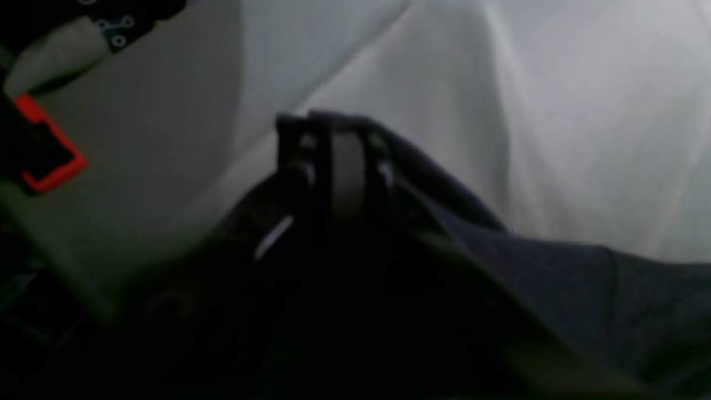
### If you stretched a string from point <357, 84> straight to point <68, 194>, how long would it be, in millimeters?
Roughly 187mm in a straight line.

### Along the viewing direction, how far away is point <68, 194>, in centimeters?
Point <68, 194> sits about 20.8cm away.

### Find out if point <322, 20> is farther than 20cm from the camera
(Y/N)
Y

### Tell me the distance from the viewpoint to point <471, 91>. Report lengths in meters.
It's roughly 0.291m from the lens.

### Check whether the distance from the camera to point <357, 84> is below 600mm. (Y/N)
Y

